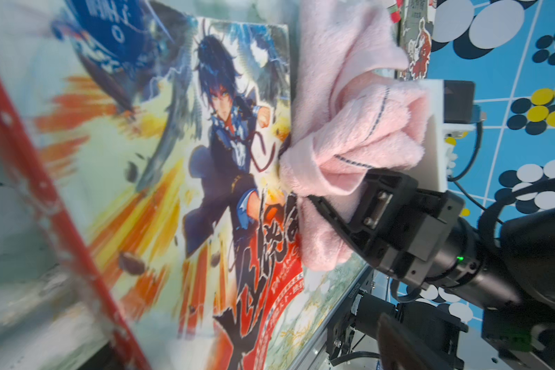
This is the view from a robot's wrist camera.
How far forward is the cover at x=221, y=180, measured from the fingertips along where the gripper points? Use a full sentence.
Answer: The along-axis distance from the fingertips to the cover at x=221, y=180 works out to 5 centimetres.
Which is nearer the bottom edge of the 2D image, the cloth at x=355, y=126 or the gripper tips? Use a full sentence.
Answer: The gripper tips are closer to the bottom edge than the cloth at x=355, y=126.
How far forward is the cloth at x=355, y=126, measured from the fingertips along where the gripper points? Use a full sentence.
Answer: The along-axis distance from the fingertips to the cloth at x=355, y=126 works out to 9 centimetres.
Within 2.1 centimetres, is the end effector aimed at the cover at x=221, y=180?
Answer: no
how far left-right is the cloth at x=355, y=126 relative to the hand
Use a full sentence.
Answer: Compared with the fingertips, the cloth at x=355, y=126 sits off to the side by 6 centimetres right.
